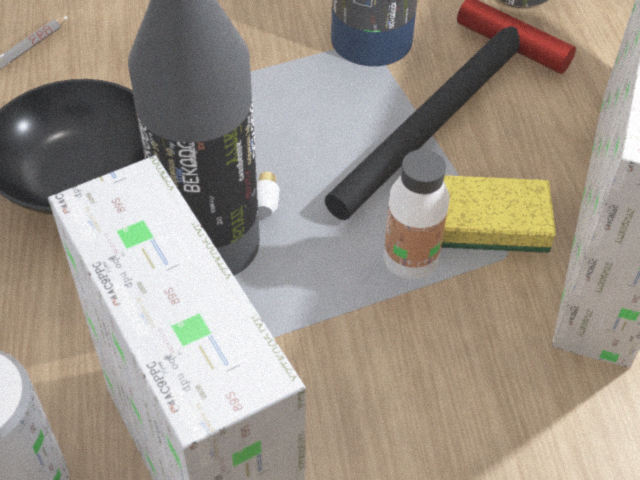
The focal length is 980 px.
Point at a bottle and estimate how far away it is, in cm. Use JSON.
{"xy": [417, 216], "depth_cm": 68.6}
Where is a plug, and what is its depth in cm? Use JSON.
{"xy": [267, 194], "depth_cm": 76.6}
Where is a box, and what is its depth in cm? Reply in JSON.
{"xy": [178, 334], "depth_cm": 46.7}
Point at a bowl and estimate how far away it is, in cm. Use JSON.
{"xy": [65, 139], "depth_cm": 82.2}
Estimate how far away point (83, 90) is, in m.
0.821
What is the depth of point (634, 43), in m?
0.676
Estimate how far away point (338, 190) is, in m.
0.764
